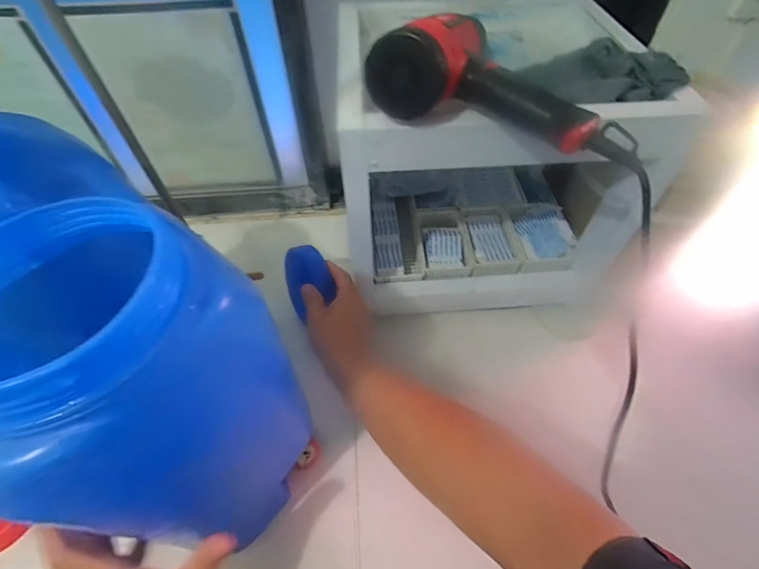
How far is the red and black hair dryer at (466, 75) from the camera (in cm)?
33.9
